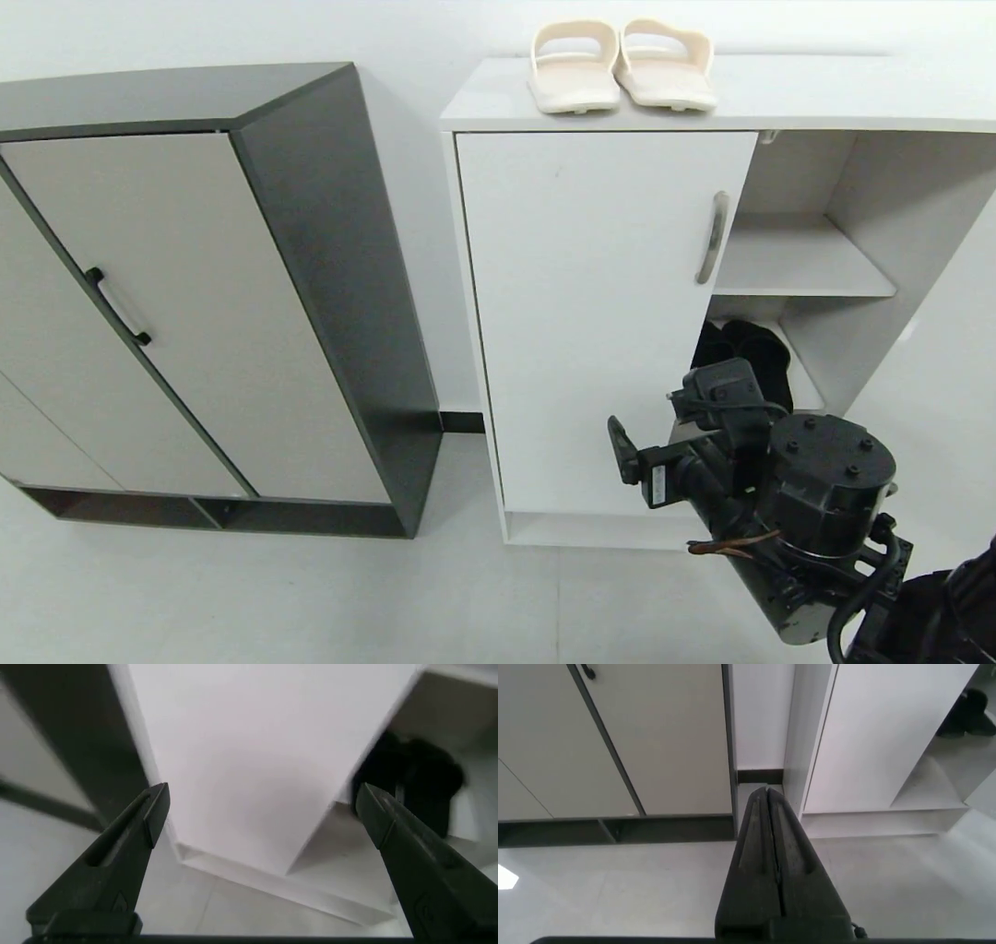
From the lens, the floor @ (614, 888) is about 0.67 m away.
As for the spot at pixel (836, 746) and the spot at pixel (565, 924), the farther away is the spot at pixel (565, 924).
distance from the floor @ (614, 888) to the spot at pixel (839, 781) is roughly 0.63 m
